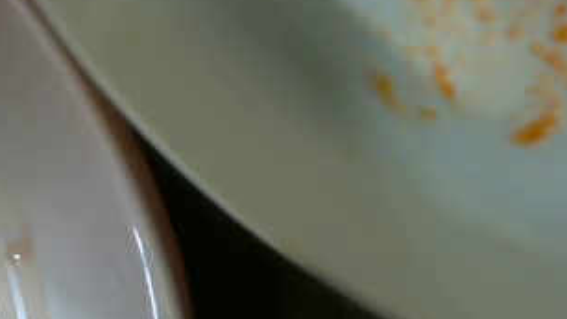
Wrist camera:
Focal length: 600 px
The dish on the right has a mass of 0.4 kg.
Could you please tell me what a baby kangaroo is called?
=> A joey.
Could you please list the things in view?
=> I can see a pale dish with orange smears, part of another light-coloured dish, and a dark area between them.
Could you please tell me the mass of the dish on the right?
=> The dish on the right has a mass of 0.4 kg.
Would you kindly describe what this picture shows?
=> This is a blurry close-up of a pale dish with orange food residue on it, beside the edge of another light-coloured dish, with a dark gap between them.
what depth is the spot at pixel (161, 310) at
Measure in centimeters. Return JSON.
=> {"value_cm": 9.7}
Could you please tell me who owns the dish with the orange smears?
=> I'm sorry, but I can't tell who owns it from the photo.
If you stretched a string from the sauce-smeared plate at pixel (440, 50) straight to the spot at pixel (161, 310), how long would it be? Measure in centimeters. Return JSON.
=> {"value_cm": 5.8}
